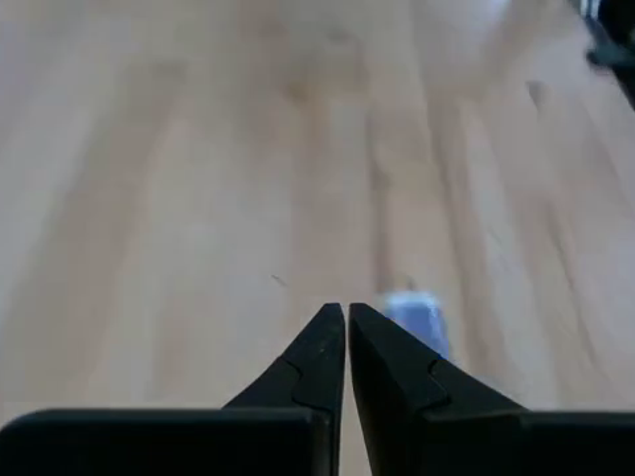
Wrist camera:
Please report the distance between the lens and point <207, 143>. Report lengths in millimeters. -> Approx. 289 mm
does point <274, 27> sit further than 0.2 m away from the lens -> Yes
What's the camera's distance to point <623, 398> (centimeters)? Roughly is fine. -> Approx. 23 cm
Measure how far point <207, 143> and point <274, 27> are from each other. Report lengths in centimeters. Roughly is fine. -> Approx. 16 cm
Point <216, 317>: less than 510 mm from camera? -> Yes
